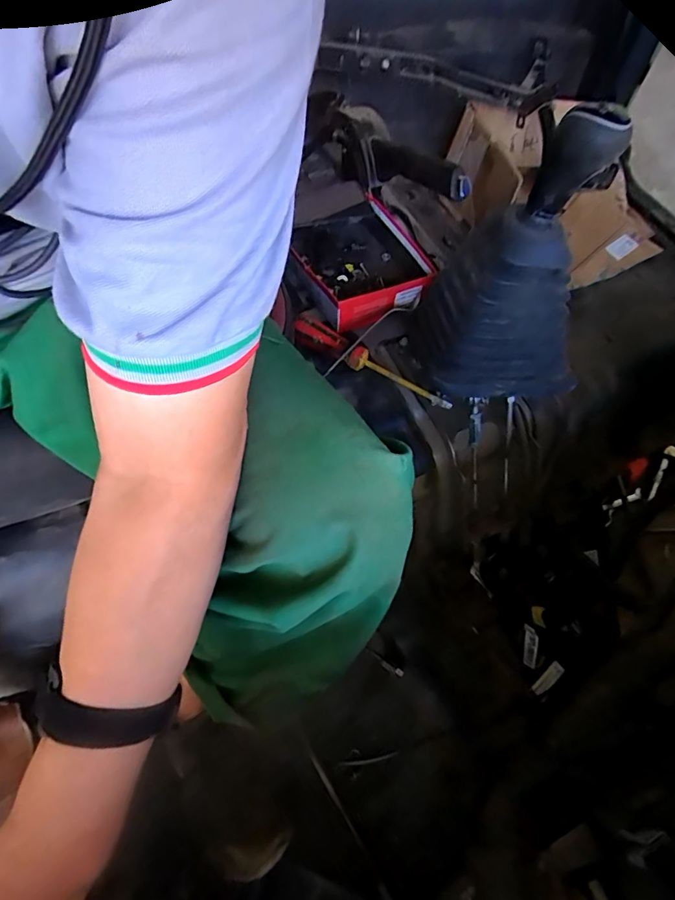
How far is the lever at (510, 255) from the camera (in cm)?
44.2
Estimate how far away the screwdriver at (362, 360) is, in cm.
54.7
